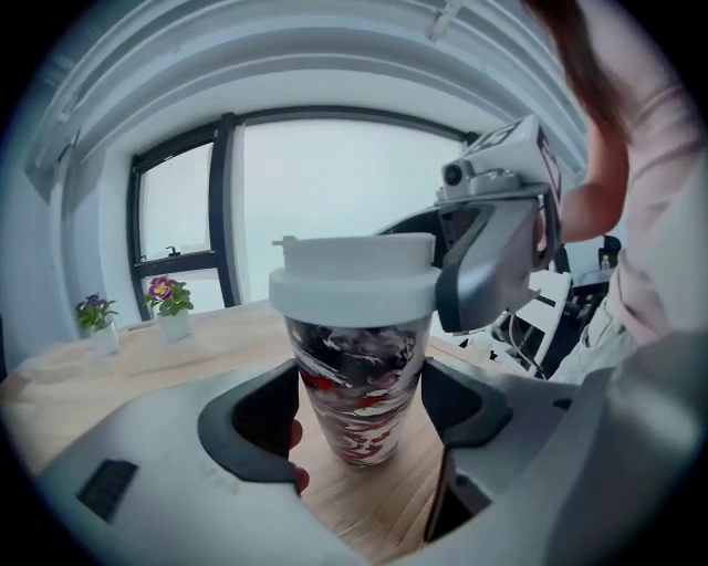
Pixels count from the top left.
Q: What's the depth of the surface at (367, 208) in this frame?
A: approx. 38.1 inches
Q: In the actual world, the surface at (281, 384) is how far from the surface at (331, 209)?
A: approx. 38.7 inches
Q: Estimate the camera's range to the surface at (309, 318).
A: approx. 2.6 inches
Q: For this photo, is the surface at (444, 146) or the surface at (281, 384) closer to the camera?
A: the surface at (281, 384)
Q: Is it the case that the surface at (373, 348) is closer to the camera than the surface at (331, 209)? Reply YES or NO.
A: YES
